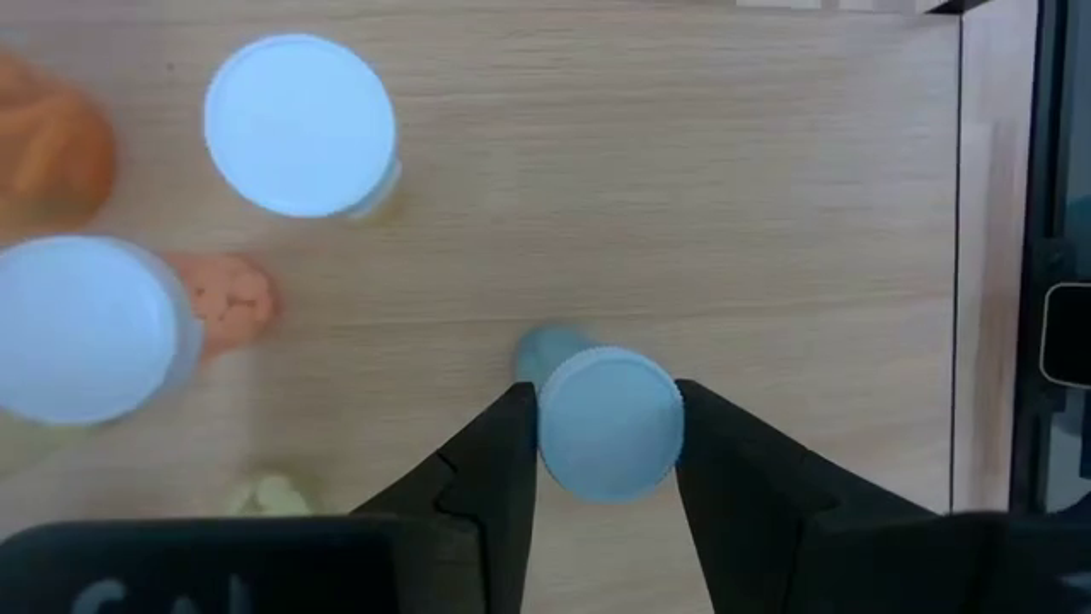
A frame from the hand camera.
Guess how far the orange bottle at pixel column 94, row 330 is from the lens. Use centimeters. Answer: 7.3 centimeters.
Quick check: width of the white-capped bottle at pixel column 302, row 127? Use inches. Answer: 1.0 inches.
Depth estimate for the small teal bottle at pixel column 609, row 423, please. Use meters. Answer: 0.094 meters.
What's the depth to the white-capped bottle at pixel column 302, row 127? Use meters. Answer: 0.076 meters.
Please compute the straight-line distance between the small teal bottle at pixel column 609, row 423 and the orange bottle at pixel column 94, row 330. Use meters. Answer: 0.076 meters.
